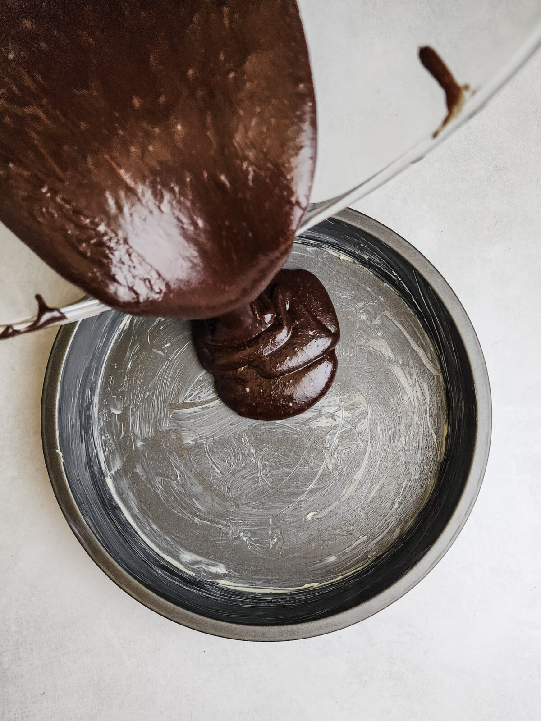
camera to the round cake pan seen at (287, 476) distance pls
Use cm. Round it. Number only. 36
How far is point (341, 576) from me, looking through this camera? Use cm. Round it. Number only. 36
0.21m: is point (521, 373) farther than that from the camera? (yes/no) yes
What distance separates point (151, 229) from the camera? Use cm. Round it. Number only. 25
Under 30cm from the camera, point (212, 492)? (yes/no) no
